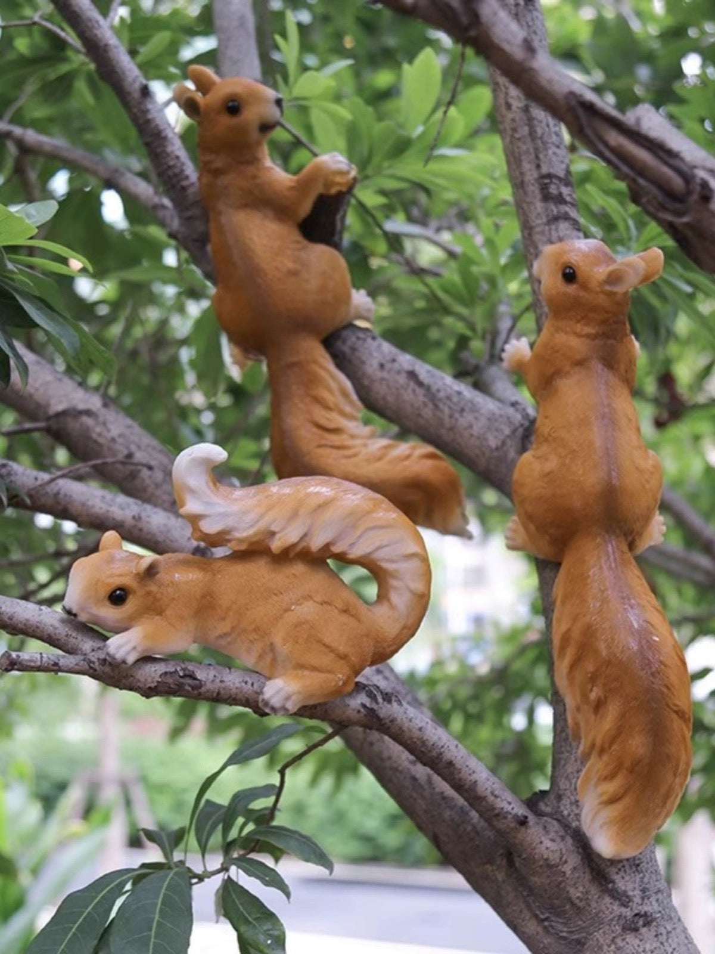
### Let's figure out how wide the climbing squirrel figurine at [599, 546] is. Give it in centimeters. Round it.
6 cm.

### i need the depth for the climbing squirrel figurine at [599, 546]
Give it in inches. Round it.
29 in.

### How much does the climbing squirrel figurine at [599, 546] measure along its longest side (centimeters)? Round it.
25 cm.

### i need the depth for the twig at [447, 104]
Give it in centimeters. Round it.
82 cm.

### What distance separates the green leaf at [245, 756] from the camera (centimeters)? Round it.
82 cm.

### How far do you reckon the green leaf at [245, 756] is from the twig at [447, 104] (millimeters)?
312 mm.

